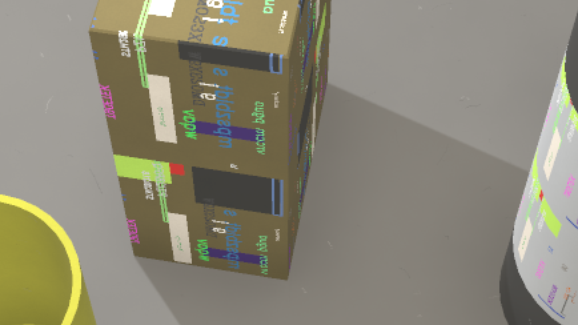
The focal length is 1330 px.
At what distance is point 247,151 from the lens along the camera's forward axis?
0.493 m

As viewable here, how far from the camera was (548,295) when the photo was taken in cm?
51.3

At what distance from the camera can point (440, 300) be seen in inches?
22.43

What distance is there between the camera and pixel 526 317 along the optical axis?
541mm

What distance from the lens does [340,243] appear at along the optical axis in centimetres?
58.5

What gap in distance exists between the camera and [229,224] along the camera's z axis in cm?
54.1

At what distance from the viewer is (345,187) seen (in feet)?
1.970

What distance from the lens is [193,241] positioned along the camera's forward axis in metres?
0.559
